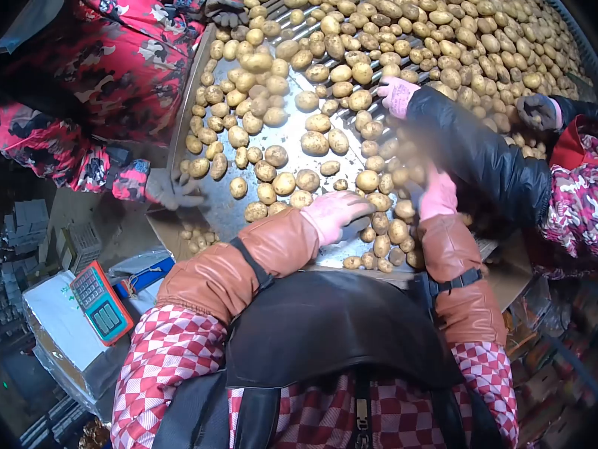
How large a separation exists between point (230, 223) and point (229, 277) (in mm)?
305

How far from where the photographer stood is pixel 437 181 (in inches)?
15.10

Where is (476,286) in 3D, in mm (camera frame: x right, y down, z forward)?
(293, 103, 286)

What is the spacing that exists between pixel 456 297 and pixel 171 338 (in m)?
0.41

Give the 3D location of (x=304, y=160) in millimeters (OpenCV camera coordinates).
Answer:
(14, -152, 536)

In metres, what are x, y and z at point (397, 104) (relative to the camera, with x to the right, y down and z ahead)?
(0.198, -0.239, 0.384)

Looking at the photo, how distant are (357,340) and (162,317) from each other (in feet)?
0.72

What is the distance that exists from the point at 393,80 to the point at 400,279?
1.468 ft

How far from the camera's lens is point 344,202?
15.73 inches

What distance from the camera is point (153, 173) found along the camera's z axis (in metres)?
0.47

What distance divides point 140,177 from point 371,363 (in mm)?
531

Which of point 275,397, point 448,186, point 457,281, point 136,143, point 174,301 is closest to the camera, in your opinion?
point 275,397

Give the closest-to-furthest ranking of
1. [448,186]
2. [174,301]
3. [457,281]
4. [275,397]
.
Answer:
[275,397]
[174,301]
[457,281]
[448,186]

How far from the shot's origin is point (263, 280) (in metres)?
0.37

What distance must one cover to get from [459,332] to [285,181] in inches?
18.17

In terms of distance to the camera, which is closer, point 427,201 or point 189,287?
point 189,287

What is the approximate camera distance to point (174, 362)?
15.3 cm

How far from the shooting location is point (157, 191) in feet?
1.43

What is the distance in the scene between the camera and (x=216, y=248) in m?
0.34

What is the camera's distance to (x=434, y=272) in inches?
13.95

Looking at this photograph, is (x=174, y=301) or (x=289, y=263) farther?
(x=289, y=263)

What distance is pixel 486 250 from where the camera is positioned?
441 mm

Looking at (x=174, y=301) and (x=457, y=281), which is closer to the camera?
(x=174, y=301)
